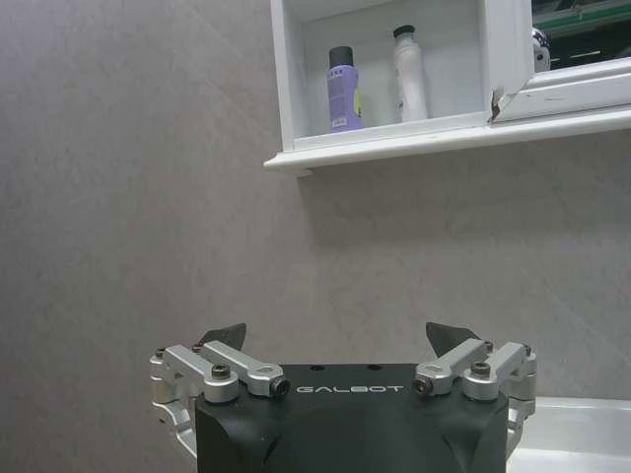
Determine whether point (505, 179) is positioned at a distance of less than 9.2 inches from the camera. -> no
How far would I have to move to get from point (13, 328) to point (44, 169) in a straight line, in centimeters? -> Around 36.9 centimeters, point to point.
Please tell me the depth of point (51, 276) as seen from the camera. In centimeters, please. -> The depth is 81.0 centimeters.
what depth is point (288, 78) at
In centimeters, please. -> I'd say 53.0 centimeters.
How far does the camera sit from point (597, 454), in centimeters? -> Its depth is about 51.4 centimeters.
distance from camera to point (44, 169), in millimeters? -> I'd say 790 millimeters.
